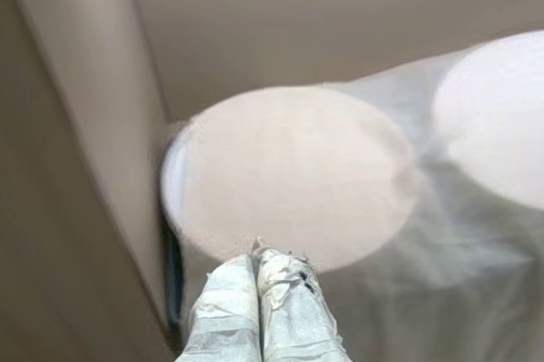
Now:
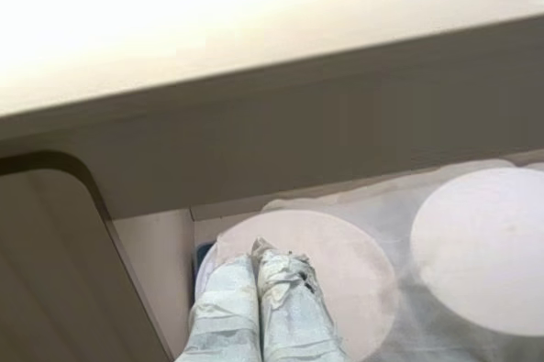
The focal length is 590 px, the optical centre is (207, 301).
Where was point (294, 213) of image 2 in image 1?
[286, 90]
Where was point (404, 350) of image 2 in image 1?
[427, 242]
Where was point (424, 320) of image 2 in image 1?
[452, 205]
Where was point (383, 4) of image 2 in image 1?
out of view
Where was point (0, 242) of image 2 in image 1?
out of view
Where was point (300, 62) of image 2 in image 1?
out of view
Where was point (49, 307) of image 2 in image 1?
out of view
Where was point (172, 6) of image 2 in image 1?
out of view
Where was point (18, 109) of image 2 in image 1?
out of view
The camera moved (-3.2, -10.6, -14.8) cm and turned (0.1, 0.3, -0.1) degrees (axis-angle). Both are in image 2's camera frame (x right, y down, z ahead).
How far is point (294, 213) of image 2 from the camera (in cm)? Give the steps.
Same point in image 1: (286, 90)
Lens distortion: small
Without the rotation = (286, 90) rotated by (-0.1, -0.3, 0.1) degrees = (283, 91)
Disparity in y = 91 - 213 = -122 px
Pixels from centre = 91 - 301 = -210 px
Depth = (focal length * move down - pixels from centre * move ahead) / disparity = (590 * (-10.6) - (-210) * (-14.8)) / (-122) = (-6254 - 3108) / (-122) = -9362 / (-122) = 76.7 cm
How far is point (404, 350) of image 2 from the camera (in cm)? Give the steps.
Same point in image 1: (427, 242)
Lens distortion: small
Without the rotation = (427, 242) rotated by (-0.1, -0.3, 0.1) degrees = (424, 244)
Disparity in y = 244 - 350 = -106 px
Pixels from centre = 244 - 301 = -57 px
Depth = (focal length * move down - pixels from centre * move ahead) / disparity = (590 * (-10.6) - (-57) * (-14.8)) / (-106) = (-6254 - 843.6) / (-106) = -7097.6 / (-106) = 67.0 cm
